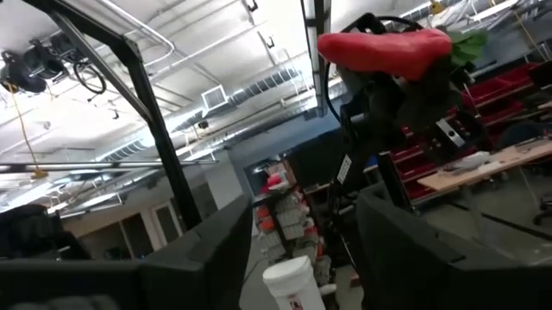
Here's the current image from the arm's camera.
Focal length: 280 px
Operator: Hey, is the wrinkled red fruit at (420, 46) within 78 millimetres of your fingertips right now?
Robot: No.
